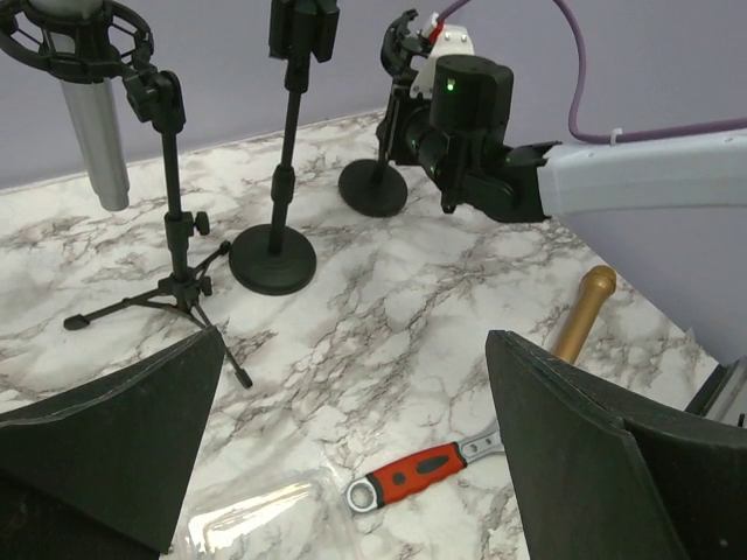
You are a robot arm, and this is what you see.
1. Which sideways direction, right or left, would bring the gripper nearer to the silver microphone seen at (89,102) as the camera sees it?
Left
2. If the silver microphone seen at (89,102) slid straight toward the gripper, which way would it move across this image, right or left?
Right
